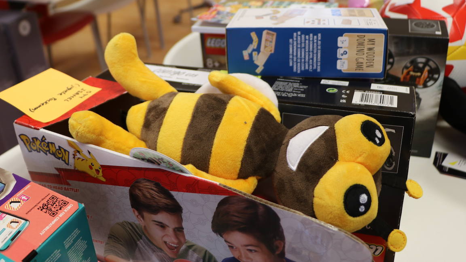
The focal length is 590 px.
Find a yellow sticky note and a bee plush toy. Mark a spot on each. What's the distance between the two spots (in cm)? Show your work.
Yellow sticky note: at (48, 94), depth ≈ 64.9 cm
Bee plush toy: at (249, 141), depth ≈ 52.9 cm
Gap in the image plane ≈ 21.9 cm
Depth gap = 64.9 - 52.9 = 12.0 cm
Distance = √(gap in the image plane² + depth gap²) = √(21.9² + 12.0²) = 25.0 cm
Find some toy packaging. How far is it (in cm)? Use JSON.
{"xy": [308, 43], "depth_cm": 65.6}
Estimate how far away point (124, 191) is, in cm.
55.3
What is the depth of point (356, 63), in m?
0.648
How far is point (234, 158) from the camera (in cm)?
52.6
